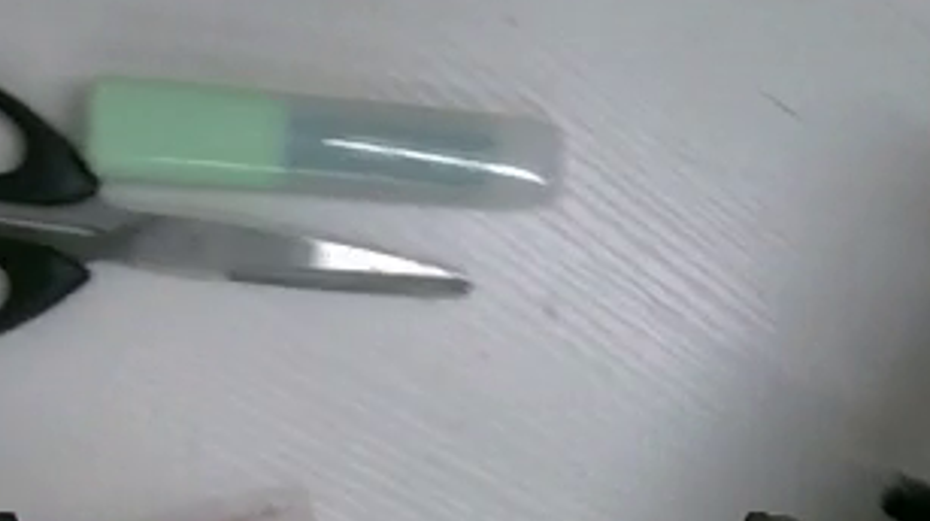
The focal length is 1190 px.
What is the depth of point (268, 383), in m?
0.303
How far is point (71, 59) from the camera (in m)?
0.282
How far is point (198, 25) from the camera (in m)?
0.289
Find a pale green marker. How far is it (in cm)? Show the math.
Pixel: (192, 134)
Edge pixels: (86, 126), (560, 165)
Apparent size = √((560 - 86)² + (165 - 126)²) = 476 px
Actual size ≈ 12.0 cm
Depth = focal length · actual size / apparent size = 1190 · 12.0 / 476 = 30.0 cm
